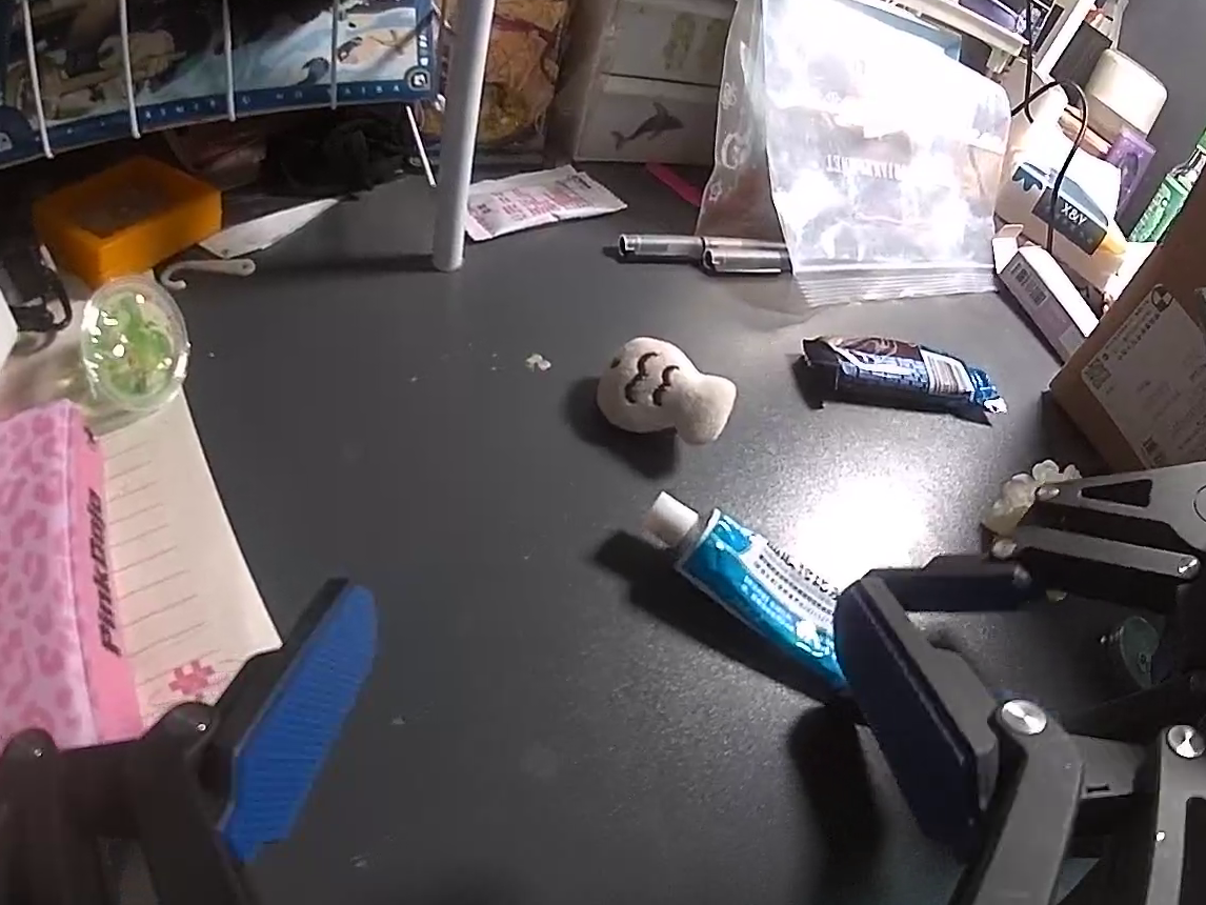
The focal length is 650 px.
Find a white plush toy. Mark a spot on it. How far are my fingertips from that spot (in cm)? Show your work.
Where the fingertips would meet: at (605, 575), depth ≈ 13.1 cm
White plush toy: at (662, 397), depth ≈ 21.7 cm
Forward = object depth - fingertip depth = 21.7 - 13.1 = 8.6 cm
Right of the fingertips ≈ 1.9 cm
Down from the fingertips ≈ -3.8 cm
Total distance = sqrt(forward^2 + right^2 + down^2) = sqrt(8.6^2 + 1.9^2 + (-3.8)^2) = 9.6 cm
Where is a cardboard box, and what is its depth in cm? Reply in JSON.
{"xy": [1145, 369], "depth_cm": 25.2}
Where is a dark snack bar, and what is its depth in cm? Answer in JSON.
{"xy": [899, 376], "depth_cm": 26.5}
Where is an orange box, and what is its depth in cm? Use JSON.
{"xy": [125, 218], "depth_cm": 20.5}
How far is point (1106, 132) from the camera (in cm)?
49.5
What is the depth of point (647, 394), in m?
0.219
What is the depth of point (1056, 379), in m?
0.309
